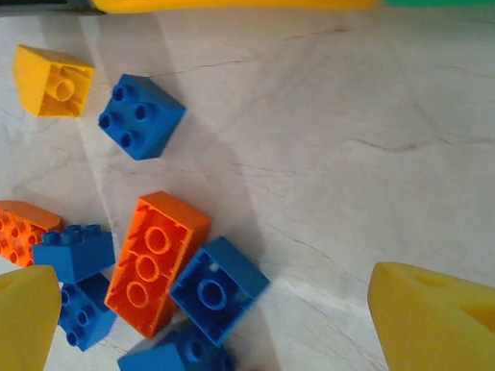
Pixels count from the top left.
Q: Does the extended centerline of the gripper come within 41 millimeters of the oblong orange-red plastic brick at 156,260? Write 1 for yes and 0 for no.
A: 0
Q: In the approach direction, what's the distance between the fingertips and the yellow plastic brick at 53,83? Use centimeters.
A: Estimated 12.5 centimeters.
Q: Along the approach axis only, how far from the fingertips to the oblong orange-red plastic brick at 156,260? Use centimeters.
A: Approximately 6.8 centimeters.
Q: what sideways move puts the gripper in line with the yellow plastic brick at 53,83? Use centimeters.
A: 8.4 centimeters to the left, roughly.
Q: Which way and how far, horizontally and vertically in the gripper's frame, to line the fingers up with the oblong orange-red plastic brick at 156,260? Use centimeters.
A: It's 2.6 centimeters to the left and 5.8 centimeters down.
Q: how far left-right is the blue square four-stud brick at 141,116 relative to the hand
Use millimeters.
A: Approximately 33 millimeters to the left.
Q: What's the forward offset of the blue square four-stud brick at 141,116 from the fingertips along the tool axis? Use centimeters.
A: 9.9 centimeters.
